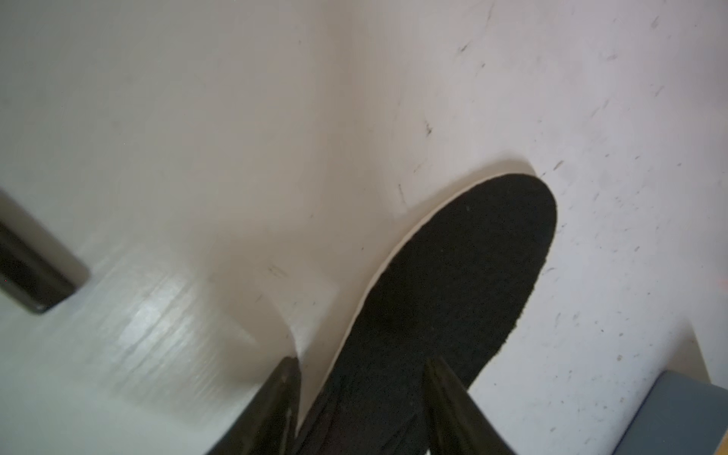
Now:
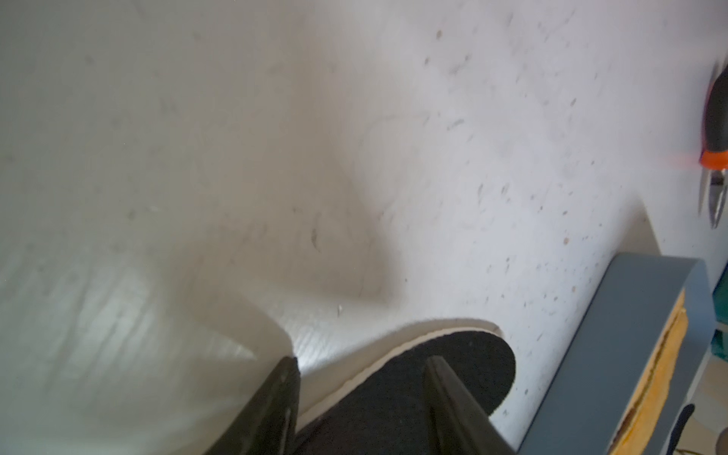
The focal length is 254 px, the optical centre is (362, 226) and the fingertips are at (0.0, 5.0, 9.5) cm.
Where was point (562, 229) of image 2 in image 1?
[616, 348]
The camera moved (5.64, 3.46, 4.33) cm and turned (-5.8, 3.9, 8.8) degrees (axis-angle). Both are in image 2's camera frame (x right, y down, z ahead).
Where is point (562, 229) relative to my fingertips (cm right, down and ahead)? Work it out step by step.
In image 1: (616, 348)
Lens distortion: small, but non-square pixels can throw off triangulation
Depth by eye ≈ 16.8 cm
Right of the camera = (x − centre x) × depth / focal length = (562 − 362) × 16.8 / 254 = 13.2 cm
Down from the camera = (y − centre y) × depth / focal length = (229 − 226) × 16.8 / 254 = 0.2 cm
From the fingertips = (right, down, depth) − fingertips = (13.2, 0.2, 16.8) − (0.0, 5.0, 9.5) = (13.2, -4.8, 7.3) cm
Would the fingertips close on that exact spot? no
